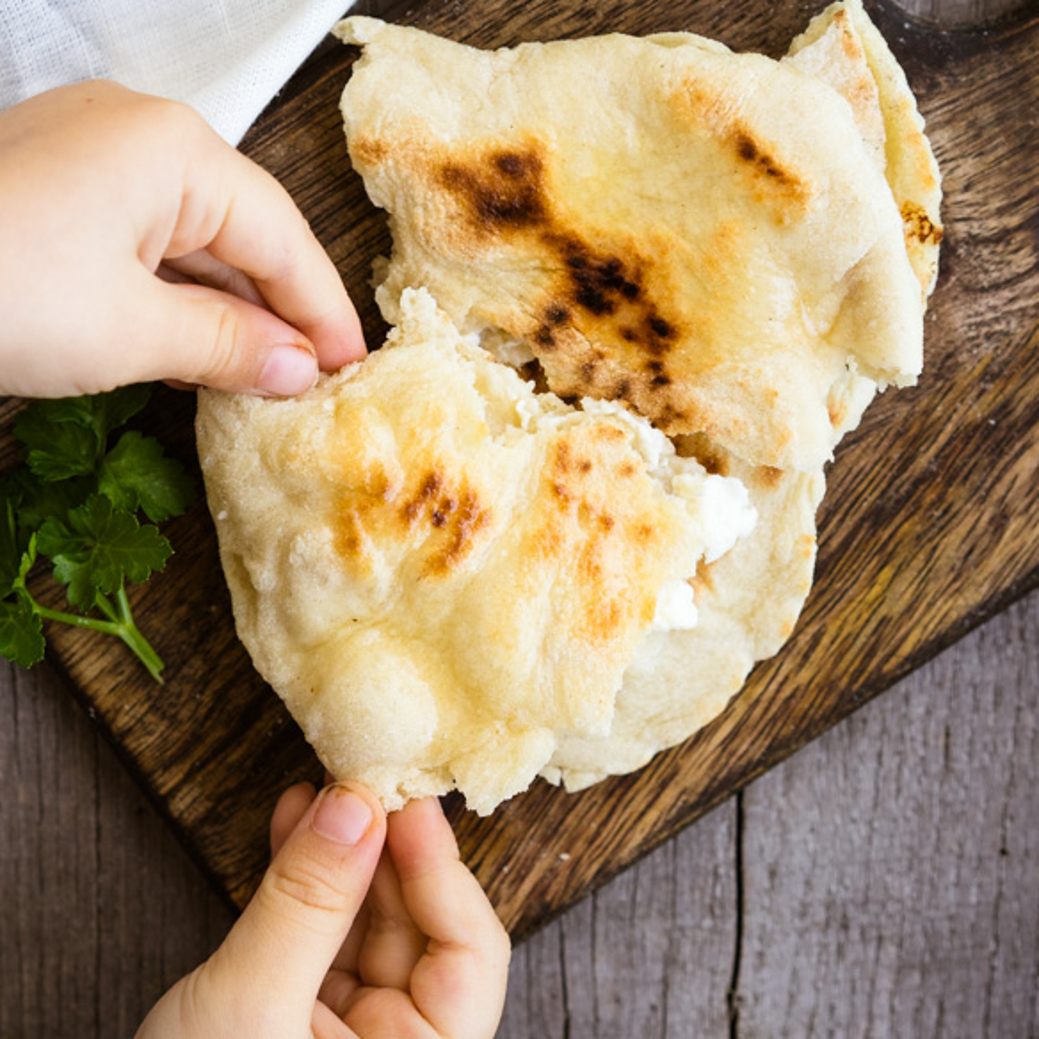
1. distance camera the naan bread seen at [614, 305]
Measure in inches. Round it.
13
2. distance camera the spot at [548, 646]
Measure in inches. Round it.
12
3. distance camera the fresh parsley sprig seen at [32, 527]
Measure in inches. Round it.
13
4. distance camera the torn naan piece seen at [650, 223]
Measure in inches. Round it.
13
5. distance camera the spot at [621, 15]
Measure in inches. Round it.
14
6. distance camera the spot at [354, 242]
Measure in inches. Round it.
14
